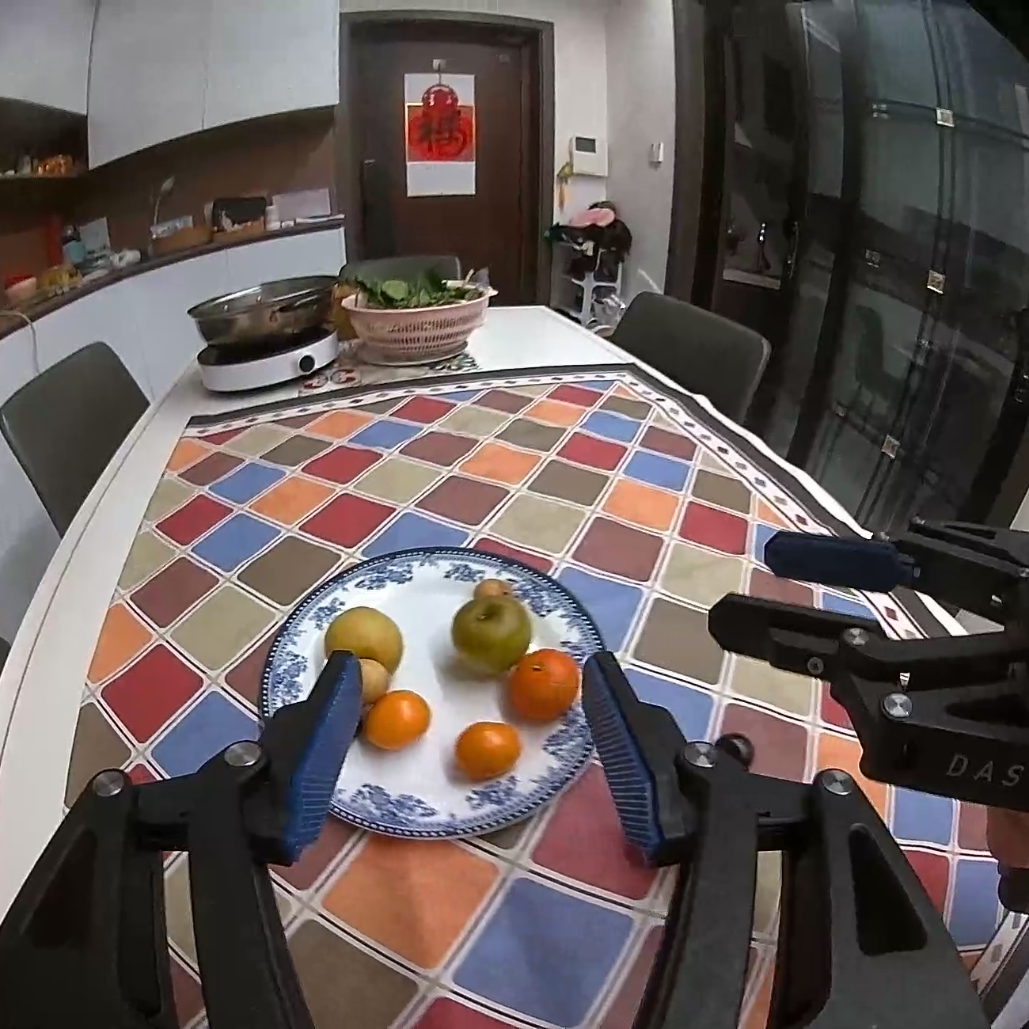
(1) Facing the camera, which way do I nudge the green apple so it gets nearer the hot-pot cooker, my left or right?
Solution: right
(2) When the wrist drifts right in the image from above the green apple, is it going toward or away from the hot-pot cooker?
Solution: away from
